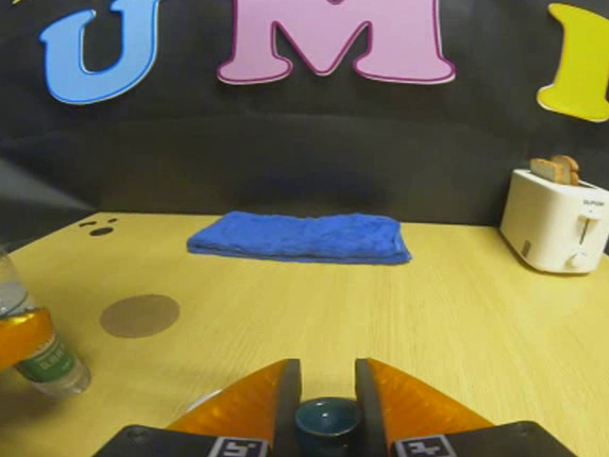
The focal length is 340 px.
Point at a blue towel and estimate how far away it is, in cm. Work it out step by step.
Location: (353, 238)
Endpoints: (195, 234), (402, 239)
Size in pixels = √((402 - 195)² + (239 - 234)²) = 207 px
Actual size ≈ 35.5 cm
Depth = focal length · actual size / size in pixels = 340 · 35.5 / 207 = 58.3 cm
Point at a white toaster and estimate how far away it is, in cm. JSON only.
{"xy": [557, 214], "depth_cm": 41.2}
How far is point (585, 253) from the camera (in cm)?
40.9
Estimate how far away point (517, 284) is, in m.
0.432
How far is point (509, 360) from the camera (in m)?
0.283
